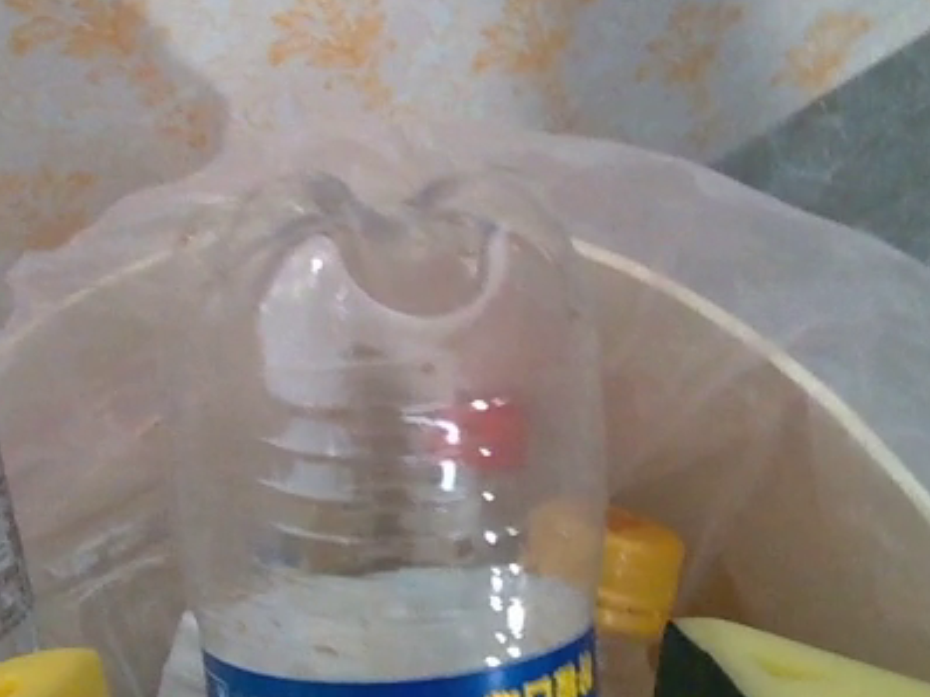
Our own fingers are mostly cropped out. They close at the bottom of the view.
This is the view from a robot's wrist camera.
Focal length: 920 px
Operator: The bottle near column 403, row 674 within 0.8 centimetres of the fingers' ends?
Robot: no
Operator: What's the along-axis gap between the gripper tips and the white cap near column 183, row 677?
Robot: 6.5 centimetres
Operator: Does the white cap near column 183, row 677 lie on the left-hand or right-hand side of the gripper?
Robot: left
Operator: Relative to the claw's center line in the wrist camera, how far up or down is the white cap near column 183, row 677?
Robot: down: 7.1 centimetres
